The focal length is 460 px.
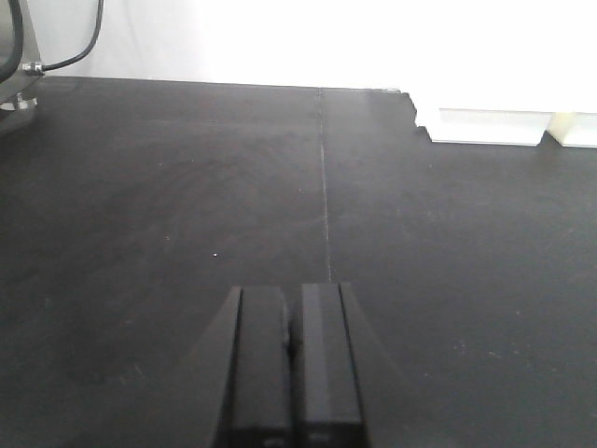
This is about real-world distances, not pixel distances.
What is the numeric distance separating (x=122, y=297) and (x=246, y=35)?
51.3cm

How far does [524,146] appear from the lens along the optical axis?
56.8 cm

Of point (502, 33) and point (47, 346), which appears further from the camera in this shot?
point (502, 33)

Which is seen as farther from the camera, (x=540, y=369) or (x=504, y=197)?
(x=504, y=197)

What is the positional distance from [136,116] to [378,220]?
370mm

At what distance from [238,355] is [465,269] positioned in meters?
0.321

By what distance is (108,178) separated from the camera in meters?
0.475

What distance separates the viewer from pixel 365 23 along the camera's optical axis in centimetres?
70.4

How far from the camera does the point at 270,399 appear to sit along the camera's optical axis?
0.077m

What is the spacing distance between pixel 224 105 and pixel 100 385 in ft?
1.500

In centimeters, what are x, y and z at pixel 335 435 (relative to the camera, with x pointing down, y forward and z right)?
(3.6, 7.1, 0.7)

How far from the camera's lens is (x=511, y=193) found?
473mm

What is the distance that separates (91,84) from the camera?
0.717 m

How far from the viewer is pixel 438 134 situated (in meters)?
0.567

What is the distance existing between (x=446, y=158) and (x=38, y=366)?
1.468 feet

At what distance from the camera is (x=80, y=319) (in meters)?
0.313

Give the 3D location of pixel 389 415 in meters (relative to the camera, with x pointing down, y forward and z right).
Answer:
(0.032, 0.069, 0.015)

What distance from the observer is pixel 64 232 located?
39.5cm

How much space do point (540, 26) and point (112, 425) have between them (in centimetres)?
79.7

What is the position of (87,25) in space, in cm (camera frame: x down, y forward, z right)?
(-27.5, 71.7, -31.4)

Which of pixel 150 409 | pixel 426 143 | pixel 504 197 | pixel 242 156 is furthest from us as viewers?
pixel 426 143

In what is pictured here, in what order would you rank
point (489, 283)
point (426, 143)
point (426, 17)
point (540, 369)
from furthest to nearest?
1. point (426, 17)
2. point (426, 143)
3. point (489, 283)
4. point (540, 369)

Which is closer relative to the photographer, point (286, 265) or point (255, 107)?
point (286, 265)
